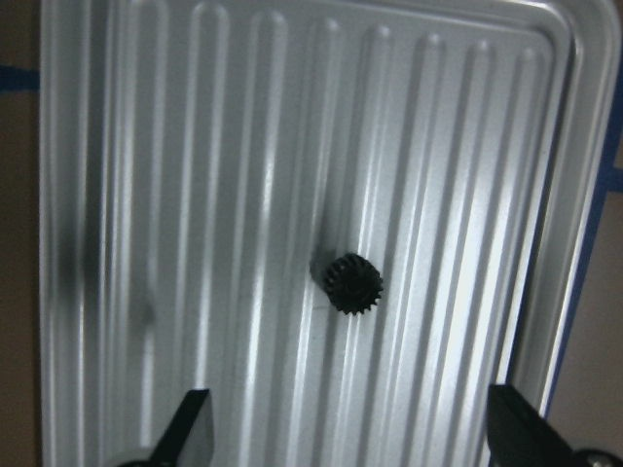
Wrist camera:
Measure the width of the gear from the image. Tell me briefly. I'd estimate 0.021 m.
